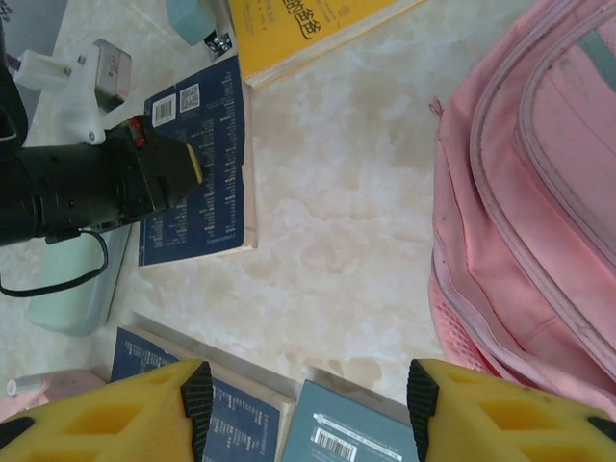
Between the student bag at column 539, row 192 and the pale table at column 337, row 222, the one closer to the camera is the student bag.
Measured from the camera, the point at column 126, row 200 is 26.5cm away.
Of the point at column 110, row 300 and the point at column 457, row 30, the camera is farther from the point at column 110, row 300.
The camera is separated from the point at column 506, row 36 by 21.9cm.
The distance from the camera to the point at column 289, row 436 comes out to 27.6cm.
